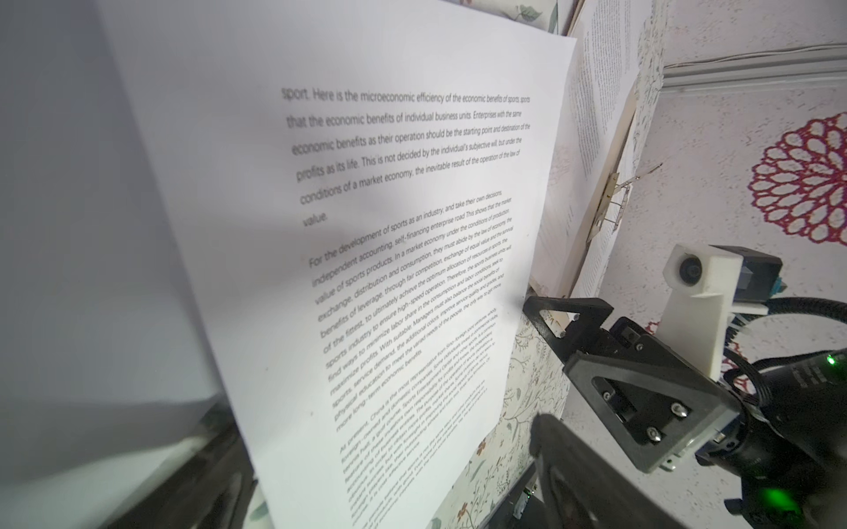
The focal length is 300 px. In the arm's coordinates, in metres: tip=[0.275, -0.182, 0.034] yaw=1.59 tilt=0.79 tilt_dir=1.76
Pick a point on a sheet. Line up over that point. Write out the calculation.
Sheet: pixel (348, 133)
Spot straight below the gripper: (331, 375)
Offset right in the image ≈ 0.013 m
Offset up in the image ≈ 0.084 m
Image right, in the arm's axes = (cos(yaw), sin(yaw)) = (cos(1.59), sin(1.59)) = (-0.019, 1.000)
Image up, in the arm's axes = (-sin(yaw), cos(yaw)) = (-1.000, -0.019)
Move = offset right × image right + offset up × image up = 0.013 × (-0.019, 1.000) + 0.084 × (-1.000, -0.019) = (-0.084, 0.011) m
Target = tip + move = (0.275, -0.182) + (-0.084, 0.011) = (0.191, -0.171) m
Distance to move = √((-0.084)² + 0.011²) = 0.085 m
Lined up already (within 0.02 m)? 0.085 ≥ 0.02, so no
